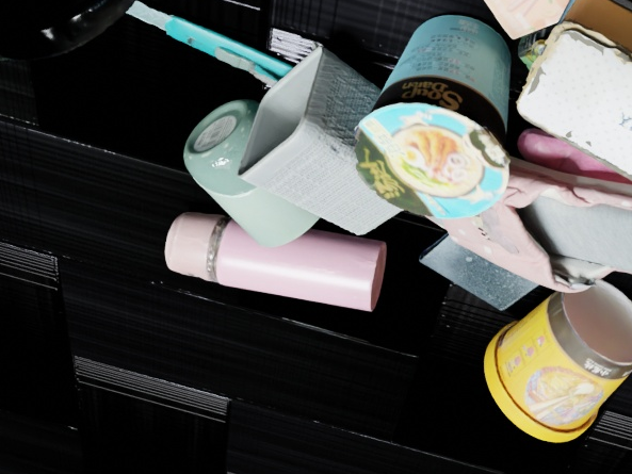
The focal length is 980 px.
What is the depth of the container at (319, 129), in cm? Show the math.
Opposite edges: (249, 136), (400, 210)
True size parallel to the image plane ≈ 12.8 cm
Size in pixels = sqrt((400 - 249)^2 + (210 - 136)^2) = 168 px
Depth = focal length * true size / size in pixels = 980 * 12.8 / 168 = 74.7 cm
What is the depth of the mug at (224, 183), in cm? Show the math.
Opposite edges: (210, 112), (282, 245)
True size parallel to the image plane ≈ 12.8 cm
Size in pixels = sqrt((282 - 210)^2 + (245 - 112)^2) = 151 px
Depth = focal length * true size / size in pixels = 980 * 12.8 / 151 = 83.1 cm
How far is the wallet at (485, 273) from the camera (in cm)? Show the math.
Opposite edges: (427, 248), (521, 298)
True size parallel to the image plane ≈ 9.7 cm
Size in pixels = sqrt((521 - 427)^2 + (298 - 248)^2) = 106 px
Depth = focal length * true size / size in pixels = 980 * 9.7 / 106 = 89.7 cm
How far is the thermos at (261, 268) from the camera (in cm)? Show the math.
Opposite edges: (165, 241), (382, 279)
True size parallel to the image plane ≈ 20.7 cm
Size in pixels = sqrt((382 - 165)^2 + (279 - 241)^2) = 220 px
Depth = focal length * true size / size in pixels = 980 * 20.7 / 220 = 92.2 cm
